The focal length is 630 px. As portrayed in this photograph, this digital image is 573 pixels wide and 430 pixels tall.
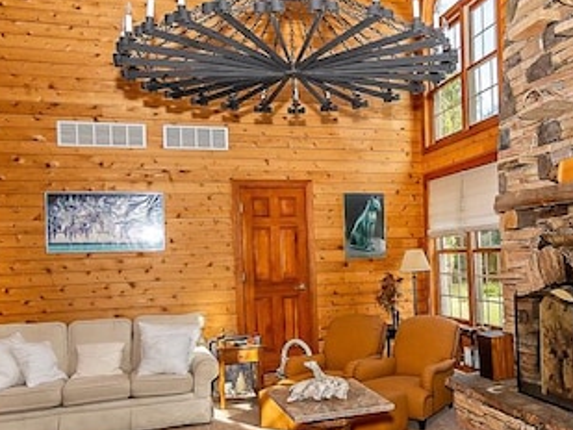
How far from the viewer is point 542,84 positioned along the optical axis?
15.3 ft

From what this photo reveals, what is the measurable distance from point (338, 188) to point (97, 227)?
2.68 meters

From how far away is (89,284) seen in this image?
698 centimetres

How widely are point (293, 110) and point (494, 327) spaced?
3219mm

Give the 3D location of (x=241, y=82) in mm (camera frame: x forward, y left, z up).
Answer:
(4143, 258, 835)

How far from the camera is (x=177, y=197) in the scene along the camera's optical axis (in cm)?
720

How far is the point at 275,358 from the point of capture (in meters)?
7.36

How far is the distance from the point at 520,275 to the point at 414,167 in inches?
124

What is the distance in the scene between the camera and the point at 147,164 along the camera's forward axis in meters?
7.18

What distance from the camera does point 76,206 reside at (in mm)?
7001

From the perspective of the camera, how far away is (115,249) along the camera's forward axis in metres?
7.04

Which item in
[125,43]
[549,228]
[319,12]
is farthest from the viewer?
[549,228]

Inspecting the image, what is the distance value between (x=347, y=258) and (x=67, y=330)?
311cm

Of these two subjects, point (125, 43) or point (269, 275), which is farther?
point (269, 275)

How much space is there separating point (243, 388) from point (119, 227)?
7.08 ft

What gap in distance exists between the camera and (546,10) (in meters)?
4.57

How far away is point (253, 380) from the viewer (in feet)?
21.9

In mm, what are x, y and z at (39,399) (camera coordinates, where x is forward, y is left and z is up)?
(5514, 1985, -1532)

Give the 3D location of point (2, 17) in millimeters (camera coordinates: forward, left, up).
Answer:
(7048, 2788, 1971)

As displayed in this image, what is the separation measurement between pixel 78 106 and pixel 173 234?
163 cm

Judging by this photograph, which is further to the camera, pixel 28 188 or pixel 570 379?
pixel 28 188

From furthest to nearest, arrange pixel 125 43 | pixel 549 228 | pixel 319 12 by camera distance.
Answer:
pixel 549 228
pixel 125 43
pixel 319 12

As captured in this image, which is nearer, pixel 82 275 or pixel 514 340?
pixel 514 340
